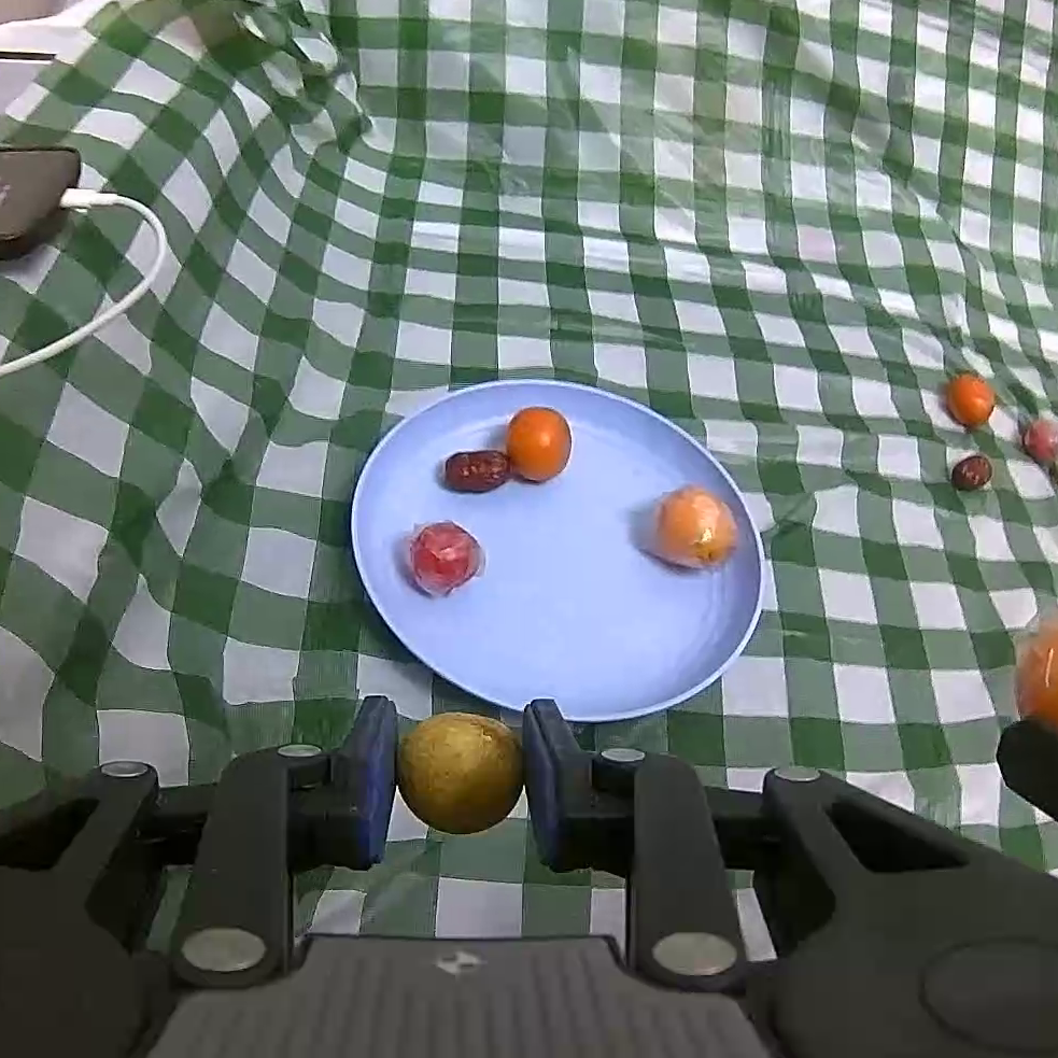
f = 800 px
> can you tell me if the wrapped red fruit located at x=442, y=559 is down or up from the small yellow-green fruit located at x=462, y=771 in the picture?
up
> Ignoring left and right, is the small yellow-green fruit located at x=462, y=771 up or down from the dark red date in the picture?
down
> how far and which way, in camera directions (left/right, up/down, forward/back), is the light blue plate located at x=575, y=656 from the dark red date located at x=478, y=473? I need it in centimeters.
right 4.2 centimetres / down 8.4 centimetres / back 4.3 centimetres
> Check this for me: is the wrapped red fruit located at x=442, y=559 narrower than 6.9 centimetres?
yes
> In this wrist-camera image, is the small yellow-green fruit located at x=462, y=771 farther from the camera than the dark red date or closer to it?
closer
